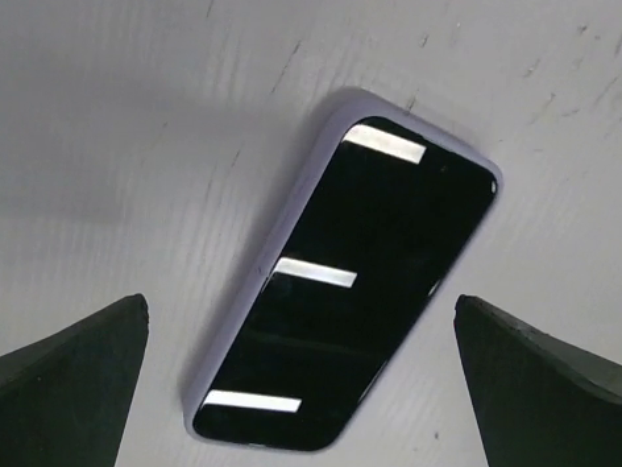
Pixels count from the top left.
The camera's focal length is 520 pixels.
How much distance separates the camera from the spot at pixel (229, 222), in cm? 18.4 cm.
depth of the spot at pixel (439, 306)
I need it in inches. 9.2 in.
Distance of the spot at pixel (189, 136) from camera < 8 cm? No.
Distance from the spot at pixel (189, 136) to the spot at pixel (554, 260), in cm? 17.7 cm.
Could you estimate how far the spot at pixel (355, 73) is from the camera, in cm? 17.2 cm.
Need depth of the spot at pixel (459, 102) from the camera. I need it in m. 0.189 m.
